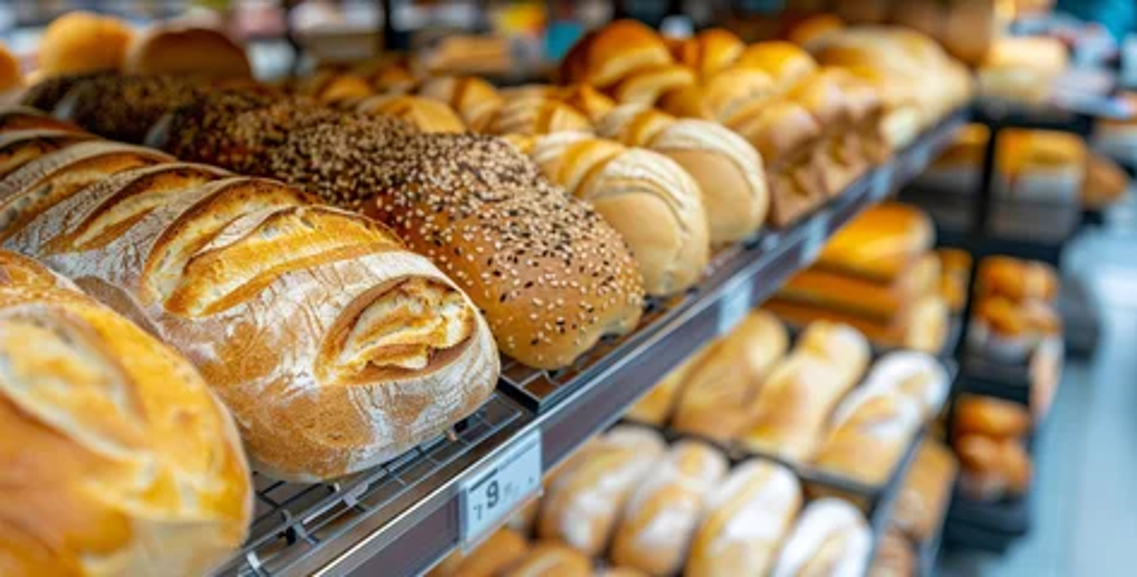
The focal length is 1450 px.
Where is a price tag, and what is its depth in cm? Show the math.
Location: (501, 489)
Opposite edges: (462, 542), (539, 431)
Apparent span = sqrt((539 - 462)^2 + (542 - 431)^2) = 135 px
Actual span ≈ 6.5 cm
Depth = focal length * actual span / apparent span = 1450 * 6.5 / 135 = 69.8 cm
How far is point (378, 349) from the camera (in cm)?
64.4
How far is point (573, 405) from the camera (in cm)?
75.1
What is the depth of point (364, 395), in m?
0.636
